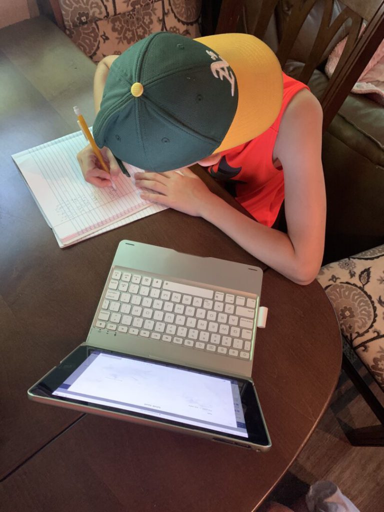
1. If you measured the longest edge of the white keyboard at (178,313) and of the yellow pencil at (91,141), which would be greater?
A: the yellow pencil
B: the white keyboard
B
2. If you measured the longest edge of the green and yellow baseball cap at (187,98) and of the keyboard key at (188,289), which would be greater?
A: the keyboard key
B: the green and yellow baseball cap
B
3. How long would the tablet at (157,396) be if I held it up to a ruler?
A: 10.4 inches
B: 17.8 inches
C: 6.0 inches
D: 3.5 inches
A
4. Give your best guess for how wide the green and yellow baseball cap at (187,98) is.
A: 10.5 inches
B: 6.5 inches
B
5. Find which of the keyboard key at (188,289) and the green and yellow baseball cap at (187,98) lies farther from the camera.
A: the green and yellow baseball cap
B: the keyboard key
B
